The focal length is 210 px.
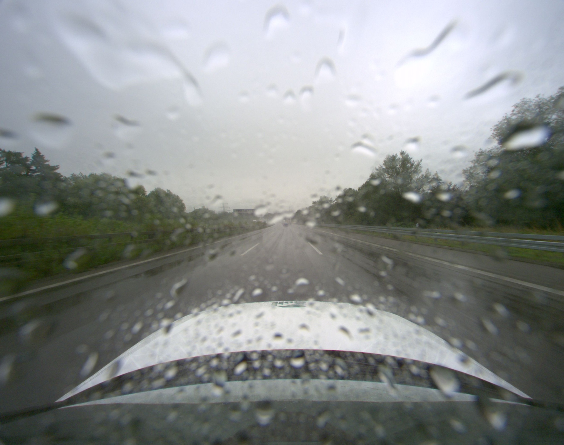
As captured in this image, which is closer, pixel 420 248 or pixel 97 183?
pixel 420 248

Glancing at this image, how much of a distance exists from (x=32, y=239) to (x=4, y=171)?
57.2 m

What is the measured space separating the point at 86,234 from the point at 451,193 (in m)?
42.0

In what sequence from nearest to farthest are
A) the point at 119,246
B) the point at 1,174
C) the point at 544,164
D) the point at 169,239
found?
the point at 119,246 → the point at 169,239 → the point at 544,164 → the point at 1,174

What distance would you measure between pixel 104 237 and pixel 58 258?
2.45 m

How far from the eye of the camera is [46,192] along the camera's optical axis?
43311mm

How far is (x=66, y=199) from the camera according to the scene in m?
43.3

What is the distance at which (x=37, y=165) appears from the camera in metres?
42.1

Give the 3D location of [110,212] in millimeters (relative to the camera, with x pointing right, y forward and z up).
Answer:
(-37932, 45643, 1877)

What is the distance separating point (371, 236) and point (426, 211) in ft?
64.6

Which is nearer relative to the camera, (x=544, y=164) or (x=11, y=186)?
(x=544, y=164)

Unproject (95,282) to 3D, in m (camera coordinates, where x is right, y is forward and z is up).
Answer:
(-6.96, 7.70, -2.20)

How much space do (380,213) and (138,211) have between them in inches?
2151

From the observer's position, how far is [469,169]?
2295 centimetres

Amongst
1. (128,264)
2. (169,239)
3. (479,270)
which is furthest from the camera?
(169,239)

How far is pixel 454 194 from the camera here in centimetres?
3084

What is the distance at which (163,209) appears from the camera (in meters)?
63.2

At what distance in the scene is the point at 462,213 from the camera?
2952 cm

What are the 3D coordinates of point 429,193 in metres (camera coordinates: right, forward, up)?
(22.65, 33.33, 4.41)

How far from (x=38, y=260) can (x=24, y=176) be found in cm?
5776

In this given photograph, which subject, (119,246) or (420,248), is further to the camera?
(420,248)

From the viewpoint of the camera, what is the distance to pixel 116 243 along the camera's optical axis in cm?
928

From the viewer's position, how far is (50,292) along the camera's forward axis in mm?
6334
